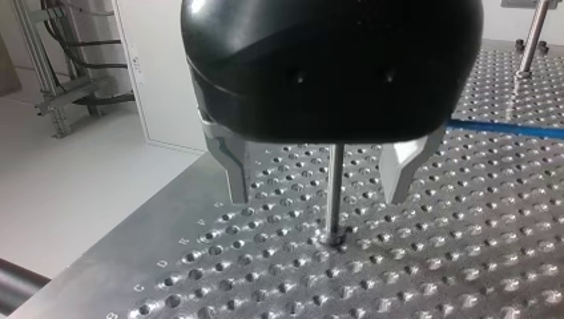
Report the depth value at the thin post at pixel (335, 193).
23.2 cm
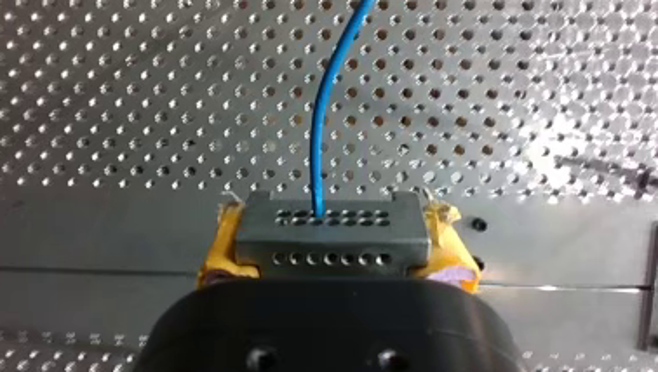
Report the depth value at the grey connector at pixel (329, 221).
12.3 cm
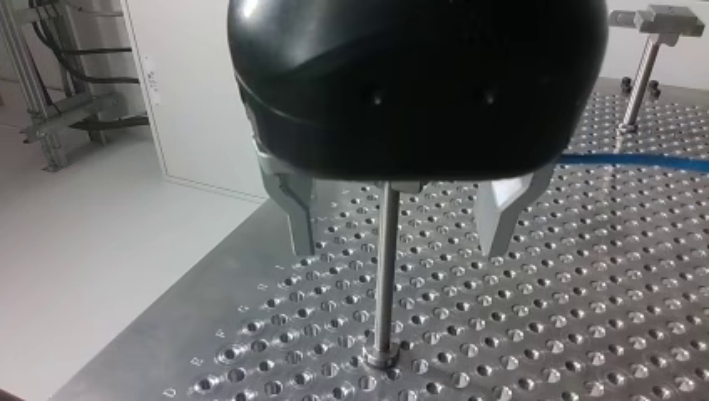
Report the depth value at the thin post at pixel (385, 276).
22.7 cm
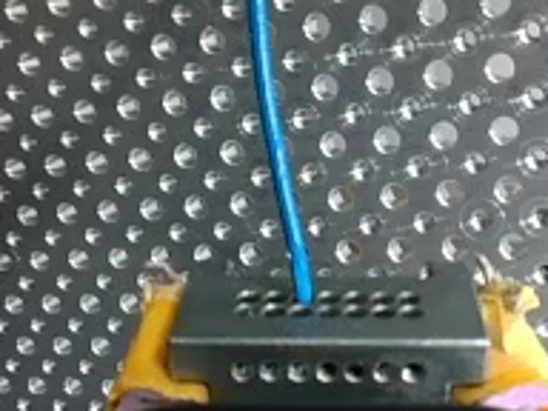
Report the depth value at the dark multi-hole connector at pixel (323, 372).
11.8 cm
